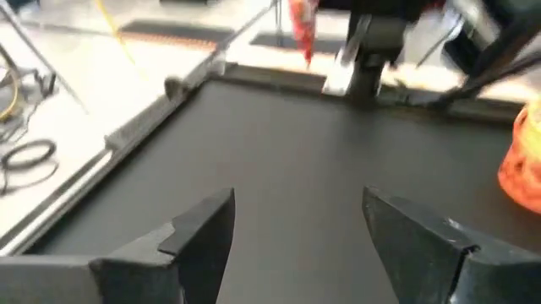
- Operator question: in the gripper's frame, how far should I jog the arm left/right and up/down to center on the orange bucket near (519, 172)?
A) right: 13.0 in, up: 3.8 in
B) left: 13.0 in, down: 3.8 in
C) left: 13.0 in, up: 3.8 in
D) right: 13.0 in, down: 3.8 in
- D)
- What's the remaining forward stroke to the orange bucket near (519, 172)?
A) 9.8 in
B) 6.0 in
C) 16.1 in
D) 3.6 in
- A)
